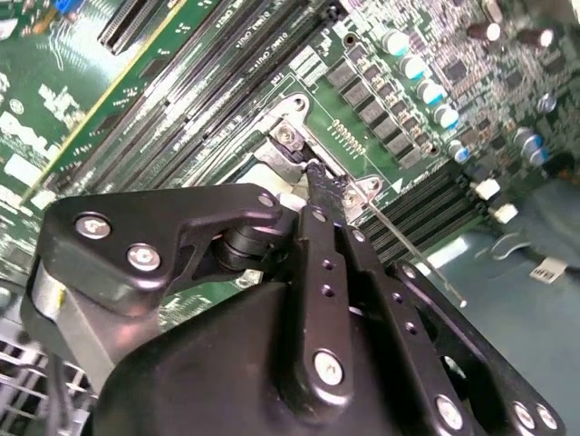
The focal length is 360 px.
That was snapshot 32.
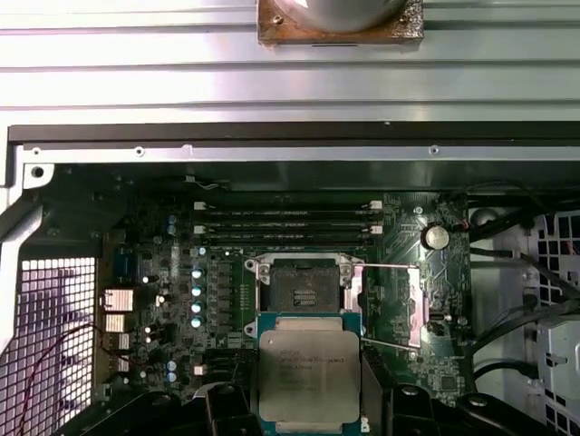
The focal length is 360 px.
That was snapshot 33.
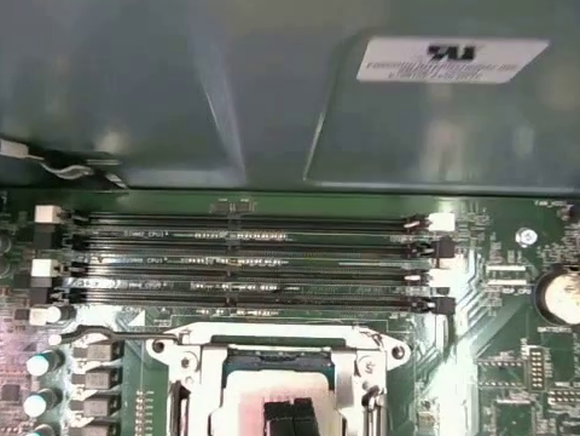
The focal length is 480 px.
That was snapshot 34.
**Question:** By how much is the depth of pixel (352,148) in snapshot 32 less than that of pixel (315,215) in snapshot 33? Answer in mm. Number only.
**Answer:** 143

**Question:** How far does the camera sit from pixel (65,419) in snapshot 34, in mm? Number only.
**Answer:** 179

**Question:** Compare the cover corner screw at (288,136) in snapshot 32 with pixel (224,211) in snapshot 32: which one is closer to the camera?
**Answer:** pixel (224,211) in snapshot 32

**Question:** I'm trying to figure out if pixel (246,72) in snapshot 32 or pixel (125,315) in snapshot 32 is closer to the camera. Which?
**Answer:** pixel (125,315) in snapshot 32

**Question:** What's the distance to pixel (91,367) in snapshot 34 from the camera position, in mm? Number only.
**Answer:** 181

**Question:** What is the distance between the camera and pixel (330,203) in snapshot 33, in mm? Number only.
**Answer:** 312

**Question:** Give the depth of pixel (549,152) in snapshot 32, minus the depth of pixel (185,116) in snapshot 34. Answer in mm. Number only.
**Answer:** 54

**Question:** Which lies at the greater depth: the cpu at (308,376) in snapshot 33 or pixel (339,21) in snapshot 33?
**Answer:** pixel (339,21) in snapshot 33

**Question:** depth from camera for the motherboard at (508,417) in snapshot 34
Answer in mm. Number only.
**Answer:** 188

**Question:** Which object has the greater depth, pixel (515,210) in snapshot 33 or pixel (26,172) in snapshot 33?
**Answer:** pixel (515,210) in snapshot 33

